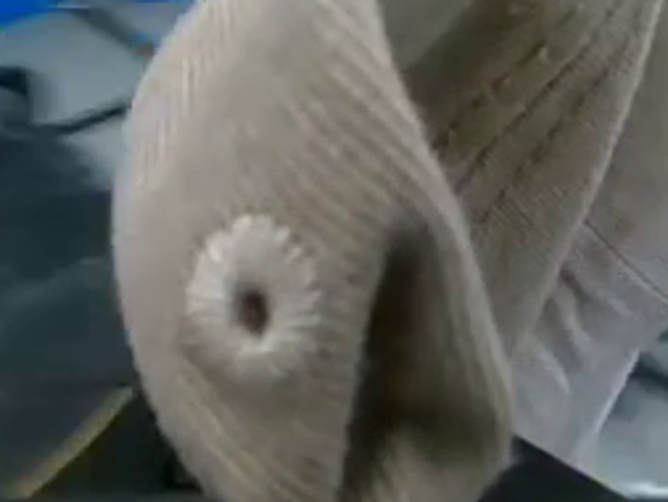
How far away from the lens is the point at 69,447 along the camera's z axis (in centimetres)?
36.8

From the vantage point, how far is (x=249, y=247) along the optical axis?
0.235 ft

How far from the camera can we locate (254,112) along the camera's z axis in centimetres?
7.3

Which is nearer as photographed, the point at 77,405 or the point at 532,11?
the point at 532,11

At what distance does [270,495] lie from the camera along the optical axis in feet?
0.23

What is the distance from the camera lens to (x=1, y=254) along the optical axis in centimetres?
40.2

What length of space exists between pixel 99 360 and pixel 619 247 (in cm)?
27.2

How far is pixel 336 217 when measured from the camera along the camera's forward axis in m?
0.07

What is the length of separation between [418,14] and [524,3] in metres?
0.01

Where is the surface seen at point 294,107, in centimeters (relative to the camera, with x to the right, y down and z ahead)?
(-0.3, -1.2, 7.1)

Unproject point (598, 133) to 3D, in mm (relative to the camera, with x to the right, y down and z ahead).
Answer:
(30, -14, 107)

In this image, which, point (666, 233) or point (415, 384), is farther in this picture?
point (666, 233)

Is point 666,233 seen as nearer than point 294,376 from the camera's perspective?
No

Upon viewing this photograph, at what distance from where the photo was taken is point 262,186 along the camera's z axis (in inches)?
2.84

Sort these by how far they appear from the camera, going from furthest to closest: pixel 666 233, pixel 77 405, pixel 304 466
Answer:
pixel 77 405 > pixel 666 233 > pixel 304 466

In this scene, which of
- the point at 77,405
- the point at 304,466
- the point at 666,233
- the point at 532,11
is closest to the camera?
the point at 304,466

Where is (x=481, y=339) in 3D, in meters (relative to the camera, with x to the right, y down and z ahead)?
(0.012, 0.007, 0.074)

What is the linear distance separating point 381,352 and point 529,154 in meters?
0.04

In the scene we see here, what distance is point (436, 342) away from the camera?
7.3cm

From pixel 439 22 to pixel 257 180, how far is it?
31 mm

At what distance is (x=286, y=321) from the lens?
0.07 meters

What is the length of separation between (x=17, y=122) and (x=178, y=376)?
0.41 metres

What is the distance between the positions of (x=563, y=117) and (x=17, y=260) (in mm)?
343
